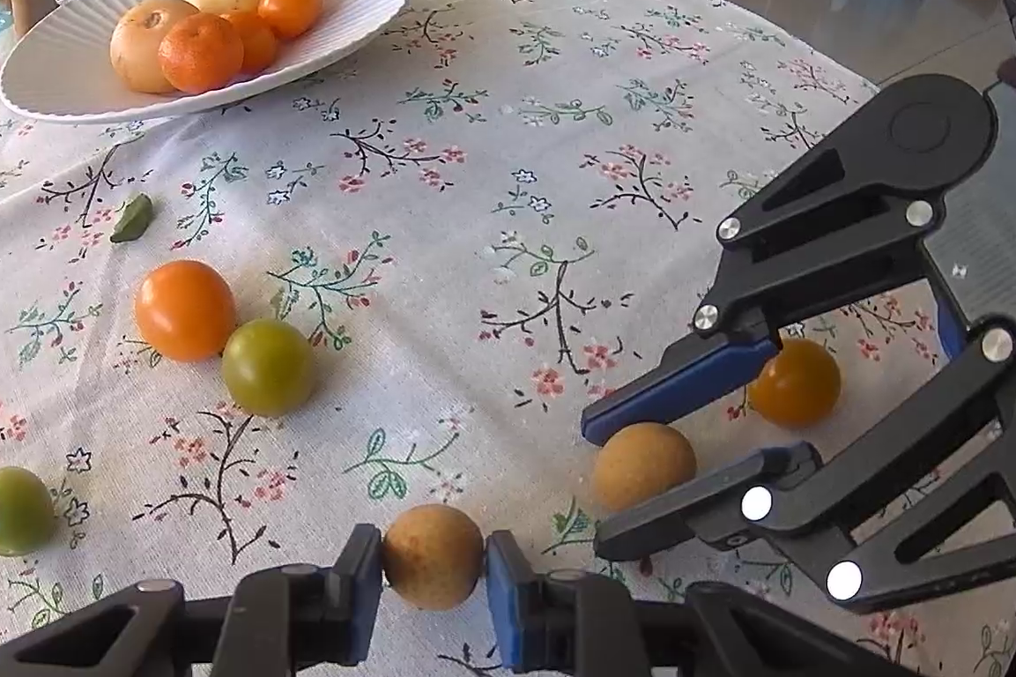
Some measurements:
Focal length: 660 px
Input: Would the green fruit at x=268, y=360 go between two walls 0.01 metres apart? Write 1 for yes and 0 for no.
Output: 0
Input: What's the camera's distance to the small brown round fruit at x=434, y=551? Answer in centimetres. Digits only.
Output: 14.6
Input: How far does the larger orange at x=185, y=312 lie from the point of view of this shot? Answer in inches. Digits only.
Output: 7.7
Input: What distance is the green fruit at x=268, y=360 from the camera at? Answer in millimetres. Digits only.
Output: 185
